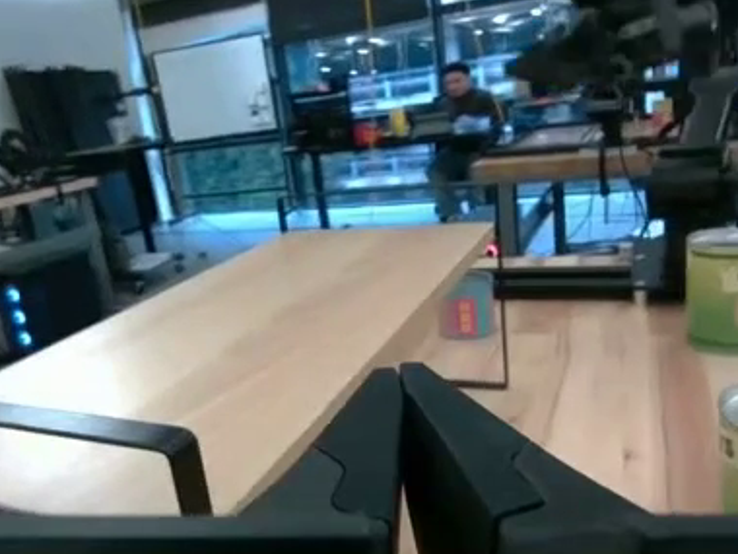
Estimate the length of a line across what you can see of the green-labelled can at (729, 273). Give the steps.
Actual size ~ 11.1 cm
Edges: (725, 351), (732, 227)
Apparent size = sqrt((732 - 725)**2 + (351 - 227)**2) = 124 px
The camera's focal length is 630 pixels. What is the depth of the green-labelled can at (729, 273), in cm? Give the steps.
Depth = focal length * actual size / apparent size = 630 * 11.1 / 124 = 56.4 cm
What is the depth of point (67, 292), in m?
3.410
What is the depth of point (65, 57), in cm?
453.9
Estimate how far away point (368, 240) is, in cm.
51.6
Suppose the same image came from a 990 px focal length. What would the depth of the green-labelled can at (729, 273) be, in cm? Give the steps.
Depth = focal length * actual size / apparent size = 990 * 11.1 / 124 = 88.6 cm
